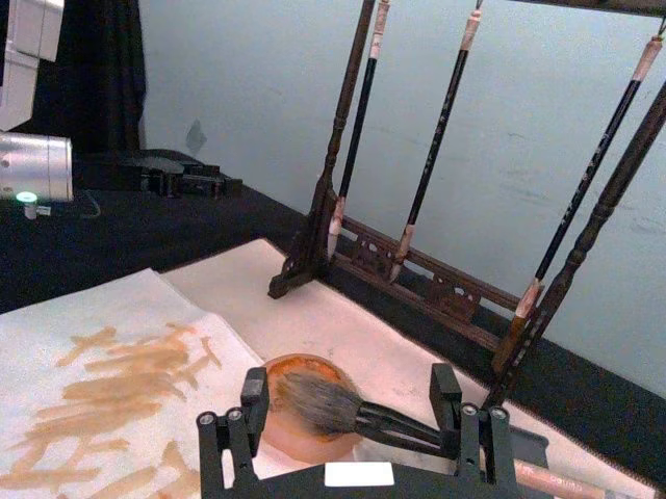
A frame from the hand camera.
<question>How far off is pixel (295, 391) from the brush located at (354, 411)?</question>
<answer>That's roughly 5.0 centimeters.</answer>
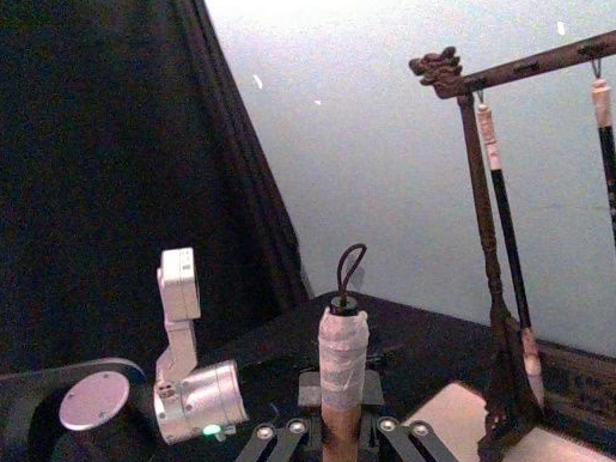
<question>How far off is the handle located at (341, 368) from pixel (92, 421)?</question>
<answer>That's roughly 33.0 centimeters.</answer>
